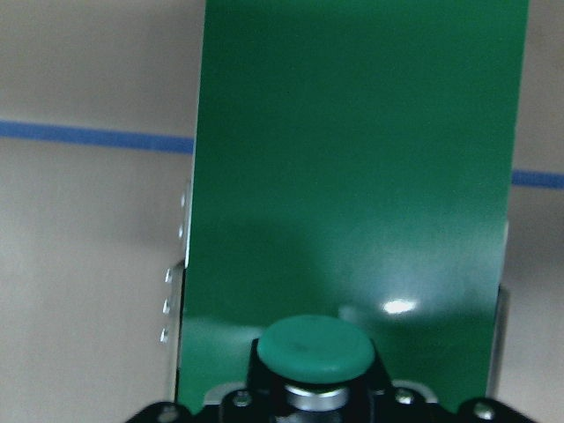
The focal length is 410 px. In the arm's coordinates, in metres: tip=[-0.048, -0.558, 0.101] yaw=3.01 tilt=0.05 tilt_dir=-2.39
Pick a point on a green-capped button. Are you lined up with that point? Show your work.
Green-capped button: pixel (316, 346)
Where the gripper would land: (315, 359)
Error right in the picture ≈ -0.001 m
Error up in the picture ≈ 0.011 m
Picture right, in the arm's axes = (cos(yaw), sin(yaw)) = (cos(3.01), sin(3.01)) = (-0.991, 0.131)
Picture up, in the arm's axes = (-sin(yaw), cos(yaw)) = (-0.131, -0.991)
Move = error right · picture right + error up · picture up = -0.001 · (-0.991, 0.131) + 0.011 · (-0.131, -0.991) = (0.000, -0.011) m
Target = tip + move = (-0.048, -0.558) + (0.000, -0.011) = (-0.048, -0.569) m
Length of the move = √(0.000² + (-0.011)²) = 0.011 m
Lined up (within 0.02 m)? 0.011 < 0.02, so yes
